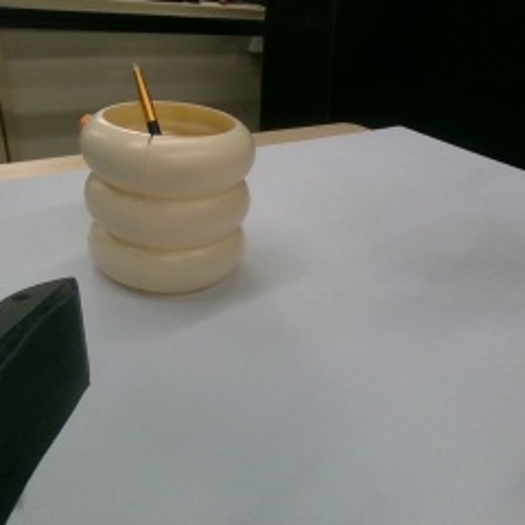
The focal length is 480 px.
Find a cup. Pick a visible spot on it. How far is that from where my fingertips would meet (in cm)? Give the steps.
Where the fingertips would meet: pixel (305, 293), depth ≈ 11.4 cm
Cup: pixel (167, 189), depth ≈ 25.5 cm
Forward = object depth - fingertip depth = 25.5 - 11.4 = 14.1 cm
Right of the fingertips ≈ -6.2 cm
Down from the fingertips ≈ -4.7 cm
Straight-line distance = √(forward² + right² + down²) = √(14.1² + (-6.2)² + (-4.7)²) = 16.1 cm
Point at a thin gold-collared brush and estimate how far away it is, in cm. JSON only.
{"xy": [147, 103], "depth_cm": 30.2}
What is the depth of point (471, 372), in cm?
26.7
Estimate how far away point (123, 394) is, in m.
0.226
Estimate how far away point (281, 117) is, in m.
1.540
